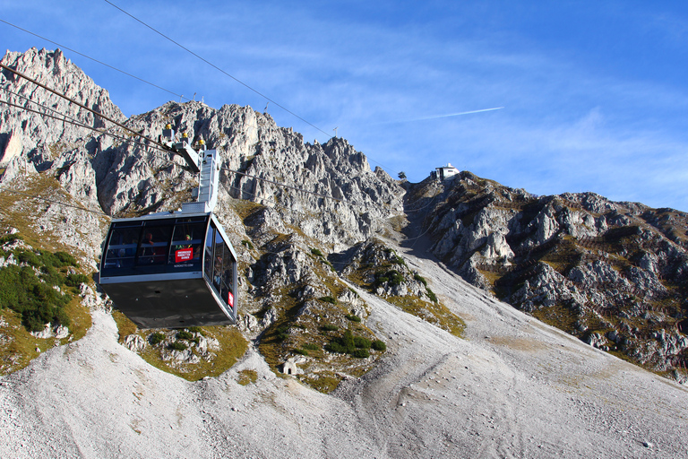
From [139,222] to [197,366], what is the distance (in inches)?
1847

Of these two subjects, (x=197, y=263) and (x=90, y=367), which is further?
(x=90, y=367)

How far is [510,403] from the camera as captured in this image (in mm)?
63562

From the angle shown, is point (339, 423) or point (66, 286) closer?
point (339, 423)

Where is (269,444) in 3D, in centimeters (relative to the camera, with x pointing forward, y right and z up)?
(4766, -813, -2333)

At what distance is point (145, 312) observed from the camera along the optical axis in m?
26.2

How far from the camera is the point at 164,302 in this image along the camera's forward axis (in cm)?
2527

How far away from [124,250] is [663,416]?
77310mm

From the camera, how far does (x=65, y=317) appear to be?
196 ft

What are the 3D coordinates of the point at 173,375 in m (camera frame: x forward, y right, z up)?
(60.78, -23.66, -20.19)

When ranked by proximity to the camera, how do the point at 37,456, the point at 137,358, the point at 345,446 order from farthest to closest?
the point at 137,358, the point at 345,446, the point at 37,456

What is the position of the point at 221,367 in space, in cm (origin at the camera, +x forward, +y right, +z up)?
(6706, -1871, -2104)

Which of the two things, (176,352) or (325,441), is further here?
(176,352)

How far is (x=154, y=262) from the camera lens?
23.8 meters

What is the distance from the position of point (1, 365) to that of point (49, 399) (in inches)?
294

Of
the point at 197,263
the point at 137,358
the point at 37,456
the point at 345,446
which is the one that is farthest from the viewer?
the point at 137,358

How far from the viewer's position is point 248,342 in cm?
7969

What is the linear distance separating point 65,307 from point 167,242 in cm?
5231

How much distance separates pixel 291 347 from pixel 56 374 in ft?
122

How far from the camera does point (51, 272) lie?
70000 mm

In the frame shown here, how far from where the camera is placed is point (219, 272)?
26.3m

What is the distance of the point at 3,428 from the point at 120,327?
32.3m

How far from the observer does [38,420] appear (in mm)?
38750
